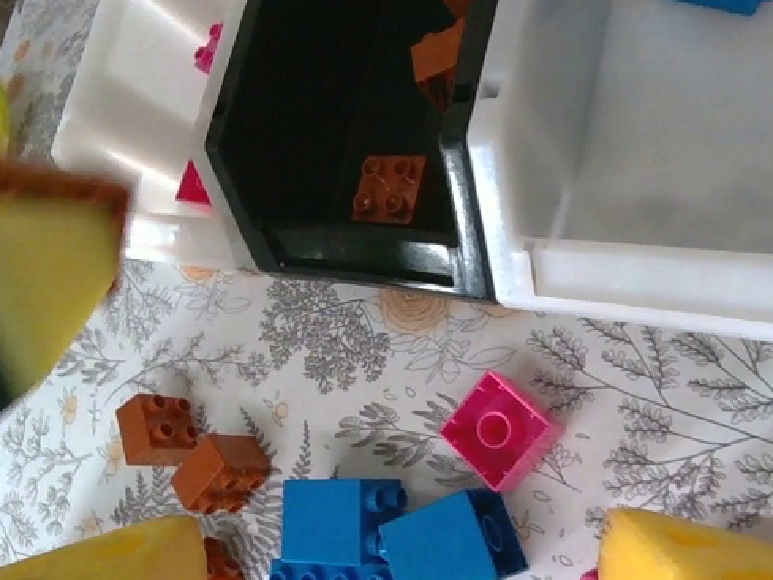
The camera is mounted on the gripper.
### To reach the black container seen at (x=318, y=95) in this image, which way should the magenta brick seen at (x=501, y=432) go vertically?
Up

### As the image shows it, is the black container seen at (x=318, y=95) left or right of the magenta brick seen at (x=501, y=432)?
Left

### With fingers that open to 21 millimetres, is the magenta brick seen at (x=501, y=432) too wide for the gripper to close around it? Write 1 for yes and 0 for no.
1

